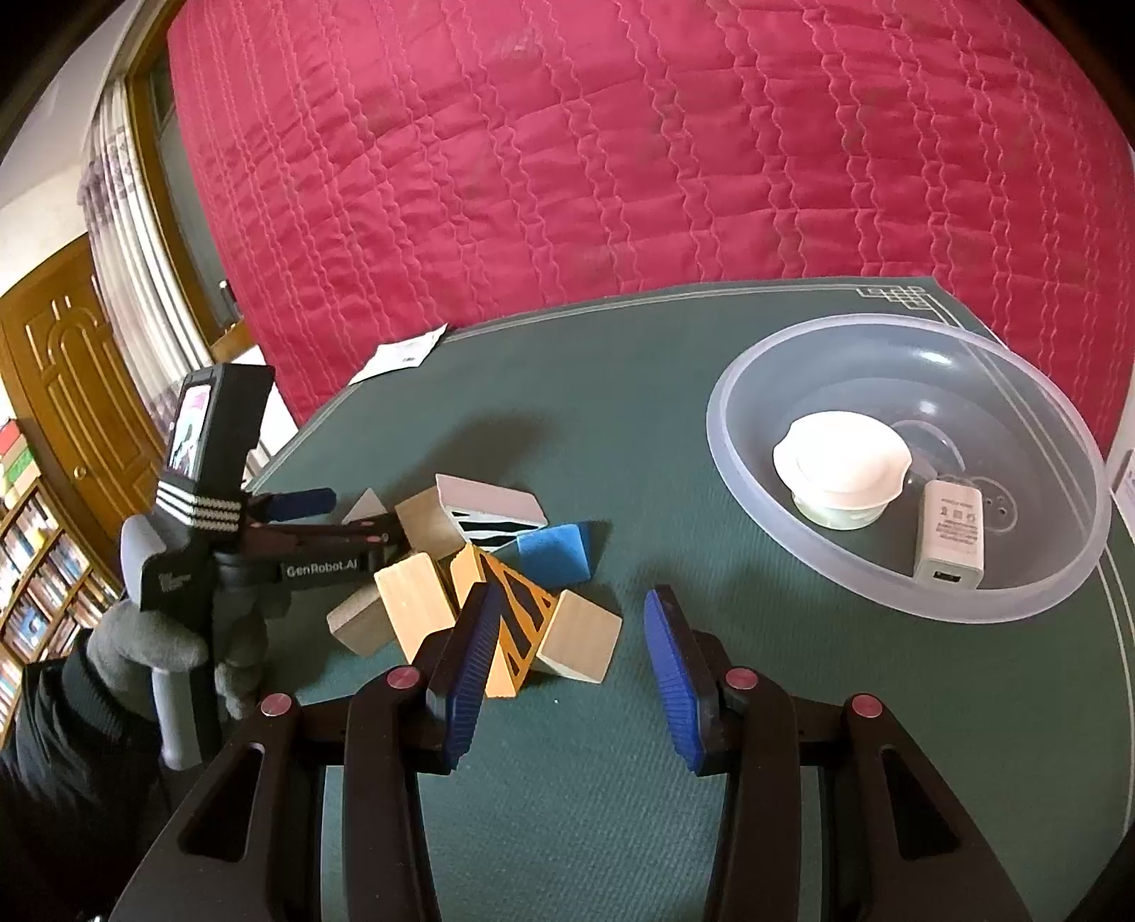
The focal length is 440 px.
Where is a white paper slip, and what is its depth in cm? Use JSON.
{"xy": [408, 353], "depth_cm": 56.2}
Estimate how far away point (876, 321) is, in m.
0.220
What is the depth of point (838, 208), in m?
0.341
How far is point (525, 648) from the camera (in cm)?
14.9
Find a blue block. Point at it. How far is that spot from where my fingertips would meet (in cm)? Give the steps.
Where the fingertips would meet: pixel (572, 600), depth ≈ 12.9 cm
Blue block: pixel (553, 555), depth ≈ 19.5 cm
Ahead = object depth - fingertip depth = 19.5 - 12.9 = 6.6 cm
Right of the fingertips ≈ -0.8 cm
Down from the fingertips ≈ -0.3 cm
Distance = sqrt(ahead^2 + right^2 + down^2) = sqrt(6.6^2 + (-0.8)^2 + (-0.3)^2) = 6.7 cm
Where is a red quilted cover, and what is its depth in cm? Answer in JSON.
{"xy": [399, 167], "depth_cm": 45.6}
